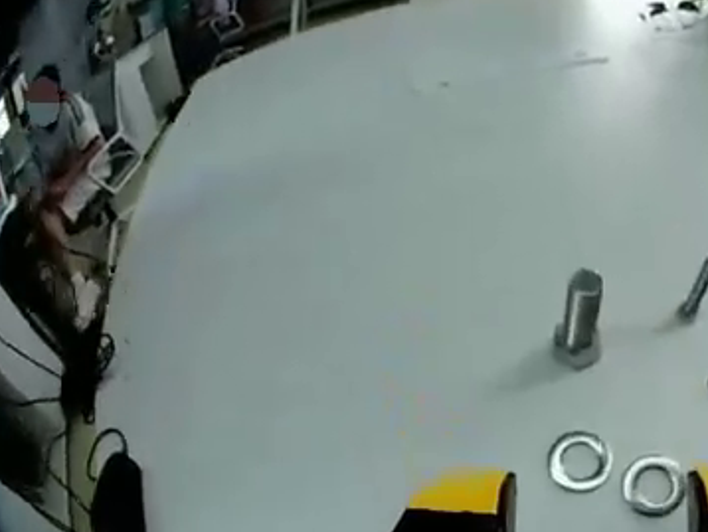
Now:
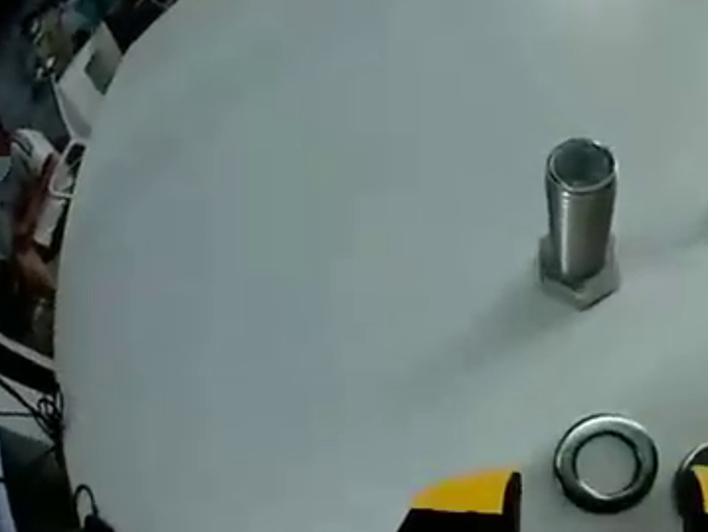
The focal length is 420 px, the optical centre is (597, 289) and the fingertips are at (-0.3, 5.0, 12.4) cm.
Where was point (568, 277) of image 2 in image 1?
[570, 347]
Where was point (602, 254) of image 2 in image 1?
[590, 337]
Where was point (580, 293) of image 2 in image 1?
[575, 359]
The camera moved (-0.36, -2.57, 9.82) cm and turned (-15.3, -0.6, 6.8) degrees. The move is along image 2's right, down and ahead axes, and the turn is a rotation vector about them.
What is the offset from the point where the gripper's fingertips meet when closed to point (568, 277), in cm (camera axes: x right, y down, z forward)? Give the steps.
In image 1: (570, 347)
Lens distortion: small
With the camera's turn undone = (570, 347) rotated by (15.3, 0.6, -6.8) degrees = (575, 237)
Shift in y = 237 - 277 = -40 px
Pixels from centre = 237 - 289 = -52 px
Depth = (focal length * move down - pixels from centre * move ahead) / shift = (420 * (-2.57) - (-52) * 9.82) / (-40) = (-1079.4 - (-510.64)) / (-40) = -568.76 / (-40) = 14.2 cm
Right of the camera = (x - centre x) * depth / focal length = (568 - 597) * 14.2 / 420 = -1.0 cm
Down from the camera = (y - centre y) * depth / focal length = (277 - 289) * 14.2 / 420 = -0.4 cm
Offset = (right, down, depth) - fingertips = (-1.0, -0.4, 14.2) - (-0.3, 5.0, 12.4) = (-0.7, -5.4, 1.8) cm
Between the fingers? no
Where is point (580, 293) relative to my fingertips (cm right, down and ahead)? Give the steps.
In image 1: (575, 359)
Lens distortion: small
With the camera's turn undone = (575, 359) rotated by (15.3, 0.6, -6.8) degrees = (581, 248)
Shift in y = 248 - 293 = -45 px
Pixels from centre = 248 - 289 = -41 px
Depth = (focal length * move down - pixels from centre * move ahead) / shift = (420 * (-2.57) - (-41) * 9.82) / (-45) = (-1079.4 - (-402.62)) / (-45) = -676.78 / (-45) = 15.0 cm
Right of the camera = (x - centre x) * depth / focal length = (580 - 597) * 15.0 / 420 = -0.6 cm
Down from the camera = (y - centre y) * depth / focal length = (293 - 289) * 15.0 / 420 = 0.1 cm
Offset = (right, down, depth) - fingertips = (-0.6, 0.1, 15.0) - (-0.3, 5.0, 12.4) = (-0.3, -4.9, 2.6) cm
Between the fingers? no
